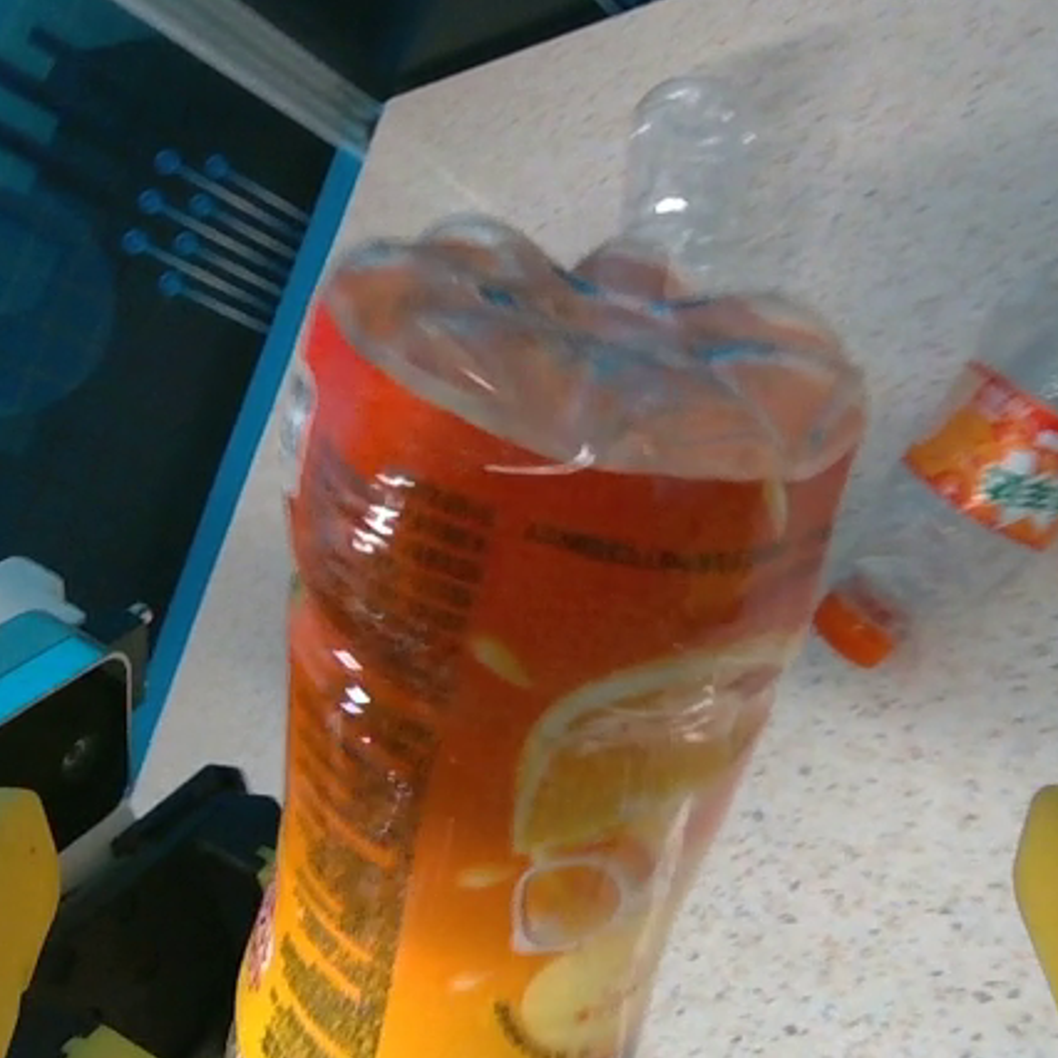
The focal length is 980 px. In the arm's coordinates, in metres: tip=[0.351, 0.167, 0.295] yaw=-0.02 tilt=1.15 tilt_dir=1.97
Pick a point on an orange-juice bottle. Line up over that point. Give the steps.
Orange-juice bottle: at (572, 478)
Going straight down, the gripper lands at: (573, 843)
Offset right in the image ≈ 0.022 m
Offset up in the image ≈ 0.023 m
Image right, in the arm's axes = (cos(yaw), sin(yaw)) = (cos(-0.02), sin(-0.02)) = (1.000, -0.020)
Image up, in the arm's axes = (-sin(yaw), cos(yaw)) = (0.020, 1.000)
Move = offset right × image right + offset up × image up = 0.022 × (1.000, -0.020) + 0.023 × (0.020, 1.000) = (0.022, 0.023) m
Goal = tip + move = (0.351, 0.167) + (0.022, 0.023) = (0.373, 0.190) m
Distance to move = √(0.022² + 0.023²) = 0.032 m
Lined up already (within 0.02 m)? 0.032 ≥ 0.02, so no
